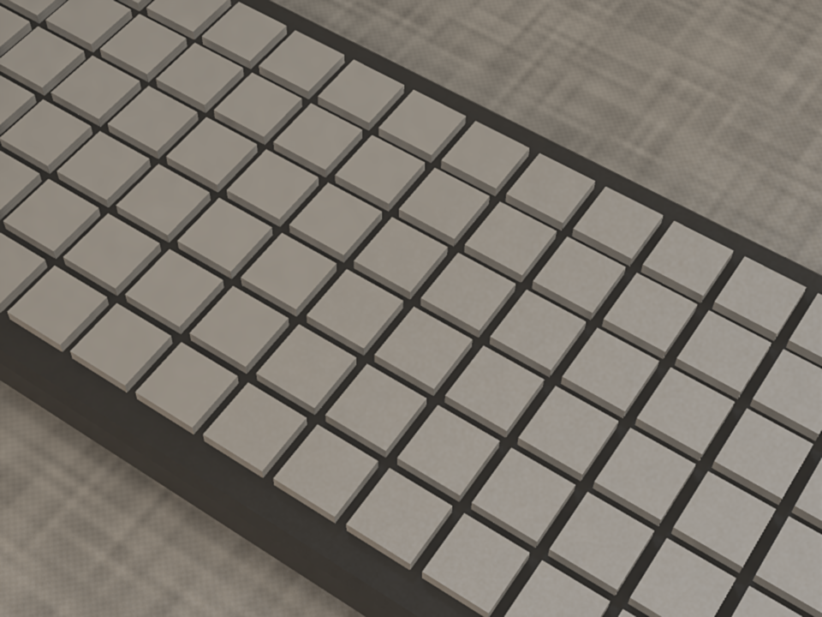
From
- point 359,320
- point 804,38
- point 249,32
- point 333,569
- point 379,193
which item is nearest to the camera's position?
point 333,569

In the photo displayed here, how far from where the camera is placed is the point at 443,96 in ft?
1.21

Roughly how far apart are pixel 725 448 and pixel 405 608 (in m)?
0.08

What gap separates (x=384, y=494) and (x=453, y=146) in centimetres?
10.2

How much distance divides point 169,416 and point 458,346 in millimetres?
67

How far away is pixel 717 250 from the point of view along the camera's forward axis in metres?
0.34

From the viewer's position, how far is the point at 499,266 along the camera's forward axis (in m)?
0.33

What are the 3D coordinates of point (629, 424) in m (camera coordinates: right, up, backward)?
(0.049, -0.026, -0.312)

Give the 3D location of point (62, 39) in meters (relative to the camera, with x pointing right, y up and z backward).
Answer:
(-0.092, 0.071, -0.372)

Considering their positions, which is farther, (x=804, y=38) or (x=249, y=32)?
(x=804, y=38)

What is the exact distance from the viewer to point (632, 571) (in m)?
0.29

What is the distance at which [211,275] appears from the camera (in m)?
0.33

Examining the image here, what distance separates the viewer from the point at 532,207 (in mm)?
343

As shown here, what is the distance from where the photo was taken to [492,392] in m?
0.31

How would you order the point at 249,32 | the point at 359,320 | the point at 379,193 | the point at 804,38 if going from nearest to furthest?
the point at 359,320 → the point at 379,193 → the point at 249,32 → the point at 804,38

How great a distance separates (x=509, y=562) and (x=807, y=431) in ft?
0.24

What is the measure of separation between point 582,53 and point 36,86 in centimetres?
15.0

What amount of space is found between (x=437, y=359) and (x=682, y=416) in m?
0.06

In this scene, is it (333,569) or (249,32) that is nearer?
(333,569)

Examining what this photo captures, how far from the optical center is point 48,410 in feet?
1.06

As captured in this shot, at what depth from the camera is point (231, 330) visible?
0.32 m

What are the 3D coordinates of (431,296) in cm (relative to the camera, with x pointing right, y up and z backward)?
(0.5, 0.3, -32.7)
